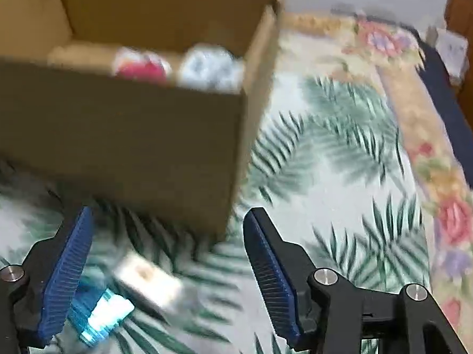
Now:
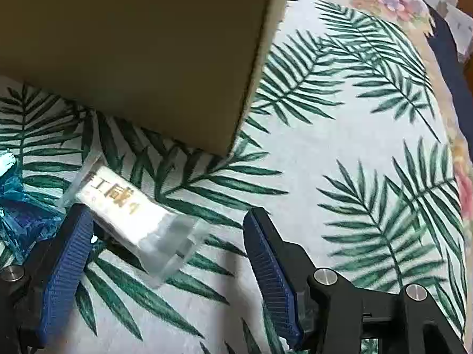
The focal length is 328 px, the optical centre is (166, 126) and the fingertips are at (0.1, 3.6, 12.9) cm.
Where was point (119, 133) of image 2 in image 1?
[140, 224]
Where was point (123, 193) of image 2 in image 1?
[147, 269]
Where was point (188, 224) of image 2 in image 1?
[197, 288]
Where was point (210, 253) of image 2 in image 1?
[215, 307]
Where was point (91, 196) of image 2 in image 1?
[125, 275]
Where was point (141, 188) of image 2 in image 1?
[160, 265]
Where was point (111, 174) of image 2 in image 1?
[138, 256]
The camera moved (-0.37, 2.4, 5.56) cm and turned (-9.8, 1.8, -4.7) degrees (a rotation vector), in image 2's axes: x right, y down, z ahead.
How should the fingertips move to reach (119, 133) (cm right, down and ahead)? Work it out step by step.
In image 1: (140, 224)
Lens distortion: too large to triangulate
Depth by eye ≈ 17.7 cm
Right of the camera = (x − centre x) × depth / focal length = (119 − 166) × 17.7 / 328 = -2.5 cm
Down from the camera = (y − centre y) × depth / focal length = (133 − 126) × 17.7 / 328 = 0.4 cm
Offset = (right, down, depth) − fingertips = (-2.5, 0.4, 17.7) − (0.1, 3.6, 12.9) = (-2.6, -3.2, 4.8) cm
If I closed now, would that point be between the fingertips? no
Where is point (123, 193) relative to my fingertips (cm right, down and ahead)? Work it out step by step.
In image 1: (147, 269)
Lens distortion: too large to triangulate
Depth by eye ≈ 13.8 cm
Right of the camera = (x − centre x) × depth / focal length = (123 − 166) × 13.8 / 328 = -1.8 cm
Down from the camera = (y − centre y) × depth / focal length = (193 − 126) × 13.8 / 328 = 2.8 cm
Offset = (right, down, depth) − fingertips = (-1.8, 2.8, 13.8) − (0.1, 3.6, 12.9) = (-1.9, -0.8, 0.9) cm
If I closed now, would that point be between the fingertips? maybe
